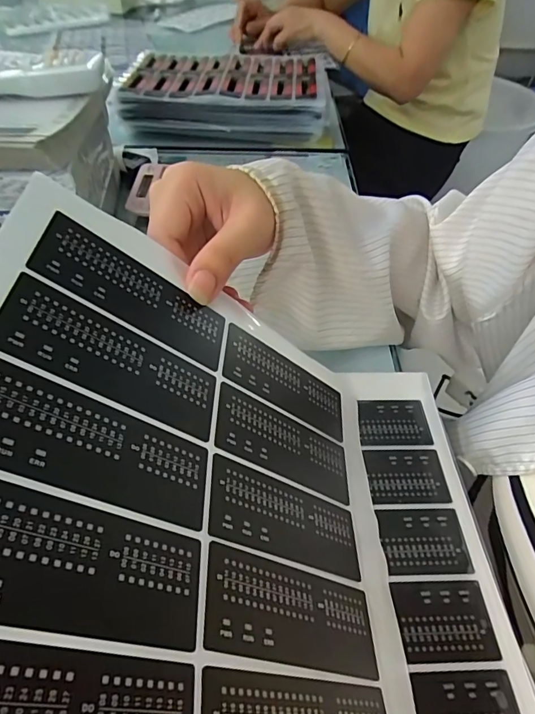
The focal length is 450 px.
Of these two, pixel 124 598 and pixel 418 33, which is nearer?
pixel 124 598

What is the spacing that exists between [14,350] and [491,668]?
0.818 feet

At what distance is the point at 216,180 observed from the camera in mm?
250

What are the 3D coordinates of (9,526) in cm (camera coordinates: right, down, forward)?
(-7.3, 4.8, 12.7)

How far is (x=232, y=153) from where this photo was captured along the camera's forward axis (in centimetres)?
60.0

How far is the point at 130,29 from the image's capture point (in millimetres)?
1126

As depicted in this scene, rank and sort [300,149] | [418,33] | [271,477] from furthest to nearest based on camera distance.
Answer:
1. [418,33]
2. [300,149]
3. [271,477]

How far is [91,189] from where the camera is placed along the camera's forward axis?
458 millimetres

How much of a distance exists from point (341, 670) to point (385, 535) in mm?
83

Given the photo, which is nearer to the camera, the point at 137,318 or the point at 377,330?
the point at 137,318

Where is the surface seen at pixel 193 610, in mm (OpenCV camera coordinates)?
(-25, 85, 152)

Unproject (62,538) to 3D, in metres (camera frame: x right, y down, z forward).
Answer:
(-0.061, 0.054, 0.135)

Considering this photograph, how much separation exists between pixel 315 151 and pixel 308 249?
15.02 inches

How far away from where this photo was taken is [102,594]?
13.4 centimetres

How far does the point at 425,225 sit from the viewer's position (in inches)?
15.09

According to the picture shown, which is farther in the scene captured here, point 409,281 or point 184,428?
point 409,281

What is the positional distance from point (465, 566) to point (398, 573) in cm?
3.7

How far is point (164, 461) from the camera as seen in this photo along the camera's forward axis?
0.577ft

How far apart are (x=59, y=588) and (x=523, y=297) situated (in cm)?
31.3

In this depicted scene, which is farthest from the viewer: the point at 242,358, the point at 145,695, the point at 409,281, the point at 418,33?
the point at 418,33

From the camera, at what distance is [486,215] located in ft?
1.00

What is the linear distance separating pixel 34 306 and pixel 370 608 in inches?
8.02

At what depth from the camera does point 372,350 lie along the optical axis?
1.211ft
